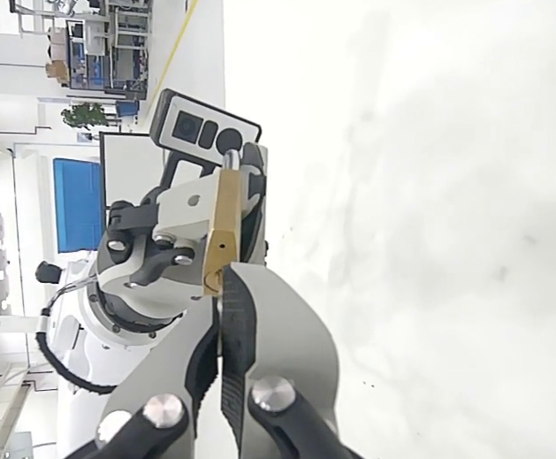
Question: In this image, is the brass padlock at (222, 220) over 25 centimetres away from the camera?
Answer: nope

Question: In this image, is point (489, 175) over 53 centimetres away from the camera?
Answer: nope

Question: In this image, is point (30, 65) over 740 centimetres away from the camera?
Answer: nope

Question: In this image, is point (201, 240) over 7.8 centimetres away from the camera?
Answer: yep

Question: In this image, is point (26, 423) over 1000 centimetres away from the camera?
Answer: nope

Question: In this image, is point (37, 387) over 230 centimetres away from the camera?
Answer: yep

